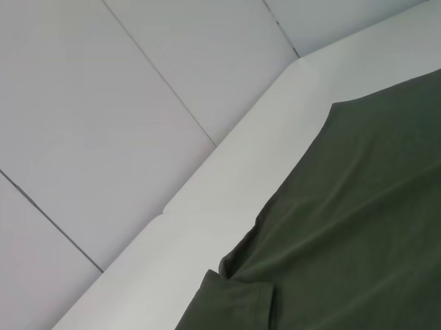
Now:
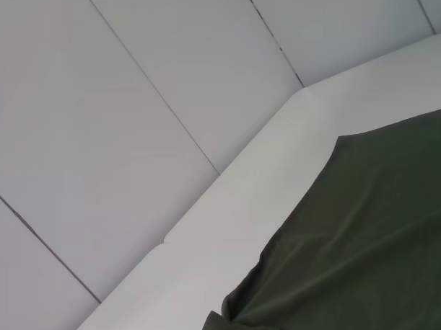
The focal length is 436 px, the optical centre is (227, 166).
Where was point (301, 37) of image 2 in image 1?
[296, 7]
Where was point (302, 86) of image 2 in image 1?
[298, 56]
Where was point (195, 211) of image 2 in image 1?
[193, 182]
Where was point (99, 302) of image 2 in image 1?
[101, 271]
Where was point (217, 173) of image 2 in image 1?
[214, 145]
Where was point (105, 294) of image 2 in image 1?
[107, 263]
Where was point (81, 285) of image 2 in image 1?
[83, 256]
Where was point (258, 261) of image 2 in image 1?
[254, 224]
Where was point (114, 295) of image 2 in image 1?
[116, 264]
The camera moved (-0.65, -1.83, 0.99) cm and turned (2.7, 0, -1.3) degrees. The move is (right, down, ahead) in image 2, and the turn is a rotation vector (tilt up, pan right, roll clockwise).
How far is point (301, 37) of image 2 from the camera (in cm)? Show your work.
In image 1: (296, 7)
Lens distortion: small
Corrected for the turn = (296, 7) rotated by (-2.7, 0, 1.3) degrees = (298, 31)
Parallax in y = 31 - 37 = -6 px, too small to triangulate
Depth ~ 111.8 cm
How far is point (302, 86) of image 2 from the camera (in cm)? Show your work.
In image 1: (298, 56)
Lens distortion: small
Corrected for the turn = (298, 56) rotated by (-2.7, 0, 1.3) degrees = (299, 79)
Parallax in y = 79 - 86 = -7 px, too small to triangulate
Depth ~ 122.3 cm
